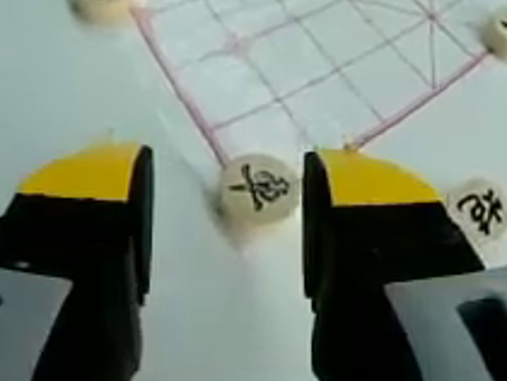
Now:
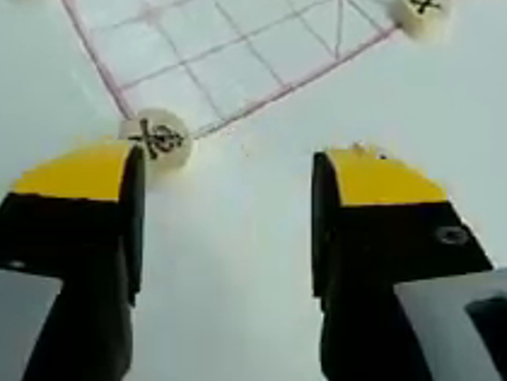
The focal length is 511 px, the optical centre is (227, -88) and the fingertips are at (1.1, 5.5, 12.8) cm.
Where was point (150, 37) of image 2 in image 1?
[239, 70]
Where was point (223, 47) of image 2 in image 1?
[317, 80]
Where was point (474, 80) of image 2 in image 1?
out of view
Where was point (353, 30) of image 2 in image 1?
[446, 57]
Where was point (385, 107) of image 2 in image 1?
[481, 139]
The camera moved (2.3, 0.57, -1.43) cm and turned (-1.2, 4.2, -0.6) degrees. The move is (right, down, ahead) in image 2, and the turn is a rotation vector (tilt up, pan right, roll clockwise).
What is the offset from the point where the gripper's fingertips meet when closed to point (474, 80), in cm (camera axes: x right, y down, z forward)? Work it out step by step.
Match in image 1: out of view, so can't triangulate
Depth by eye ≈ 21.6 cm
Right of the camera ≈ 11.9 cm
Down from the camera ≈ 8.2 cm
Offset = (right, down, depth) - fingertips = (11.9, 8.2, 21.6) - (1.1, 5.5, 12.8) = (10.8, 2.7, 8.8) cm
Would the fingertips close on that exact spot? no
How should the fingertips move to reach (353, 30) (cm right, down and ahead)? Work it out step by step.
Match in image 1: (446, 57)
Lens distortion: too large to triangulate
Depth by eye ≈ 23.3 cm
Right of the camera ≈ 6.0 cm
Down from the camera ≈ 5.6 cm
Offset = (right, down, depth) - fingertips = (6.0, 5.6, 23.3) - (1.1, 5.5, 12.8) = (4.9, 0.1, 10.5) cm
Would the fingertips close on that exact spot? no
